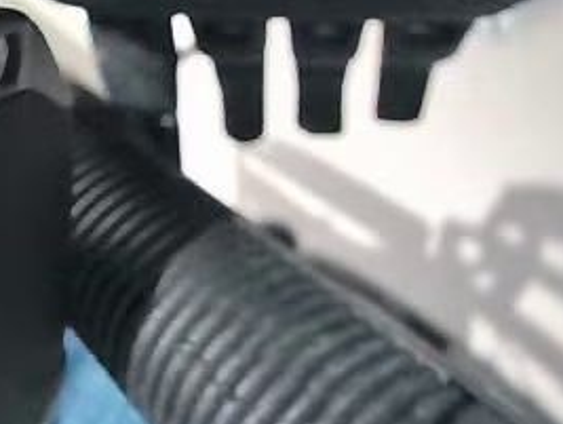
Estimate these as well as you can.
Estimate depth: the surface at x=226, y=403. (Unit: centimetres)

about 6.6 centimetres

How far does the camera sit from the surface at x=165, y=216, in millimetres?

about 81 millimetres

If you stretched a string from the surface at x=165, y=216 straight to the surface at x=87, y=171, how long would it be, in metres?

about 0.014 metres

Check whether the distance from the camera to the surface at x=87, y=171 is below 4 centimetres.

no

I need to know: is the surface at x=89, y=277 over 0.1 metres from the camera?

no

